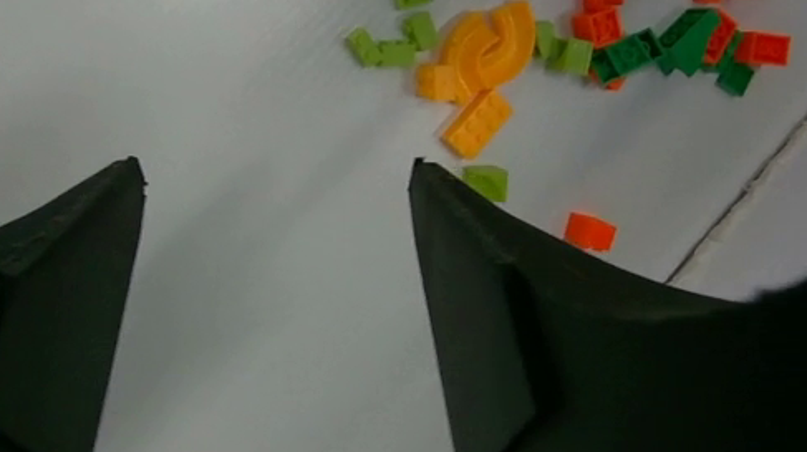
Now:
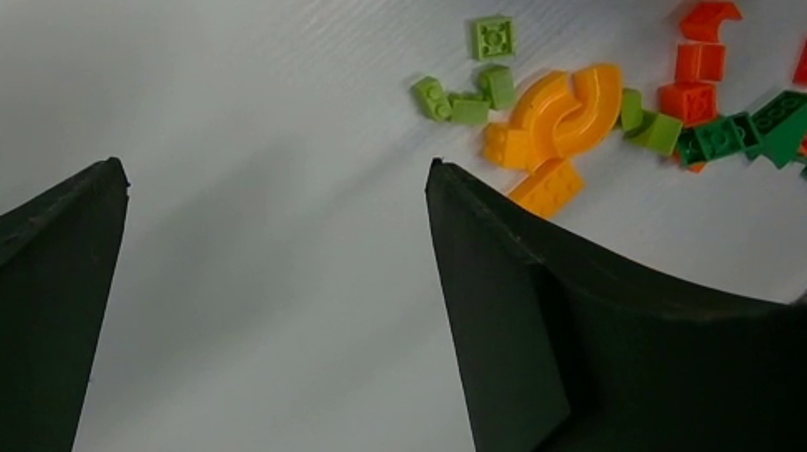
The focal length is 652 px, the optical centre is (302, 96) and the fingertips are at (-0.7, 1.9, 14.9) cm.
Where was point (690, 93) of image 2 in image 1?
[595, 17]
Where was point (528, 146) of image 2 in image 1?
[455, 80]
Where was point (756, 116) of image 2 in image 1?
[664, 34]
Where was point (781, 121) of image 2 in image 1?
[683, 34]
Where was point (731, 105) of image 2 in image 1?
[635, 24]
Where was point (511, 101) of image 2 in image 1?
[434, 42]
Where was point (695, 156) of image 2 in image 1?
[609, 74]
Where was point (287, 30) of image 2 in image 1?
[227, 2]
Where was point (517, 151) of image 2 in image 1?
[446, 85]
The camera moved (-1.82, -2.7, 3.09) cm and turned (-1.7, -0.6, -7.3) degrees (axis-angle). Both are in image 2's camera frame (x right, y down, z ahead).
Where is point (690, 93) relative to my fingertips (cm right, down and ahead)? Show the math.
Match in image 1: (595, 17)
Lens distortion: small
With the camera's turn undone = (595, 17) rotated by (1.7, 0.6, 7.3) degrees = (613, 36)
Parallax in x = 613 - 690 = -77 px
Pixels from centre = 613 - 302 = 311 px
Depth = (focal length × move right - pixels from centre × move ahead) / parallax = (652 × (-1.82) - 311 × 3.09) / (-77) = (-1186.64 - 960.99) / (-77) = -2147.63 / (-77) = 27.9 cm
Right of the camera ≈ 16.8 cm
Down from the camera ≈ -0.1 cm
Offset = (right, down, depth) - fingertips = (16.8, -0.1, 27.9) - (-0.7, 1.9, 14.9) = (17.5, -2.0, 13.0) cm
Between the fingers? no
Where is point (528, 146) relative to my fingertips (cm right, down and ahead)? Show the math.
Match in image 1: (455, 80)
Lens distortion: small
With the camera's turn undone = (455, 80) rotated by (1.7, 0.6, 7.3) degrees = (464, 81)
Parallax in y = 81 - 146 = -65 px
Pixels from centre = 81 - 96 = -15 px
Depth = (focal length × move down - pixels from centre × move ahead) / parallax = (652 × (-2.7) - (-15) × 3.09) / (-65) = (-1760.4 - (-46.35)) / (-65) = -1714.05 / (-65) = 26.4 cm
Right of the camera = (x - centre x) × depth / focal length = (528 - 302) × 26.4 / 652 = 9.2 cm
Down from the camera = (y - centre y) × depth / focal length = (146 - 96) × 26.4 / 652 = 2.0 cm
Offset = (right, down, depth) - fingertips = (9.2, 2.0, 26.4) - (-0.7, 1.9, 14.9) = (9.9, 0.1, 11.5) cm
Between the fingers? no
